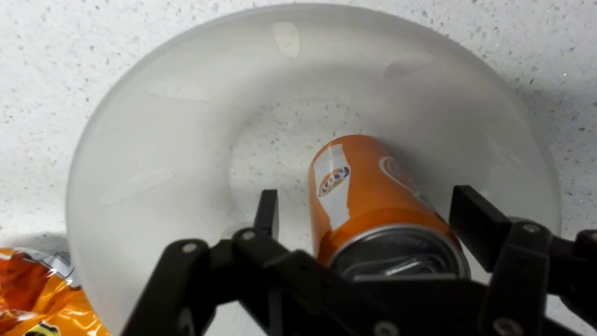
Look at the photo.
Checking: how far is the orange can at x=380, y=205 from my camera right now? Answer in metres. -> 0.129 metres
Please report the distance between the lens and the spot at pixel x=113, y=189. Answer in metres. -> 0.147 metres
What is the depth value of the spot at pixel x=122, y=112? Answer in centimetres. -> 12.6 centimetres
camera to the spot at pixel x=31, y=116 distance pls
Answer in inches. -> 8.3 inches
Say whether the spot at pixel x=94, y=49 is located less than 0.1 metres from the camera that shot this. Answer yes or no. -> No
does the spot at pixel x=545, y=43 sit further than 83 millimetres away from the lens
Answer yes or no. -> Yes
